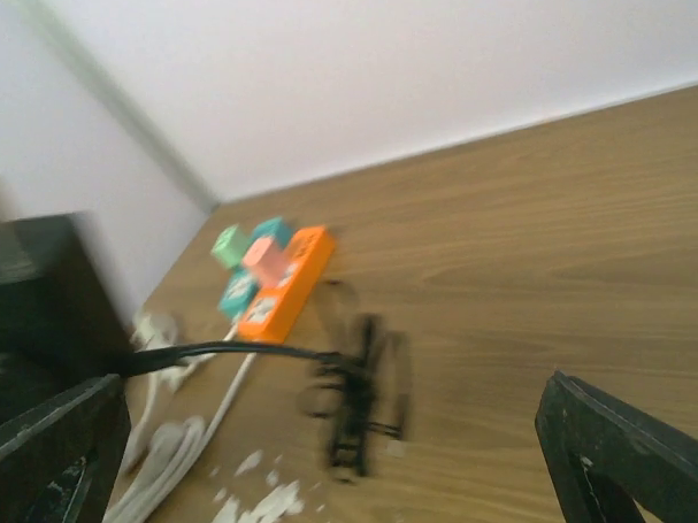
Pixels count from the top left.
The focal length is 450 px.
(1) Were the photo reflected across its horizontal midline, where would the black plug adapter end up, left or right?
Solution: Left
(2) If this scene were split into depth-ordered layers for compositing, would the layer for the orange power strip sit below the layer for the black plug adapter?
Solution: Yes
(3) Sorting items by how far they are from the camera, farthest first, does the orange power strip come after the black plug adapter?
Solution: No
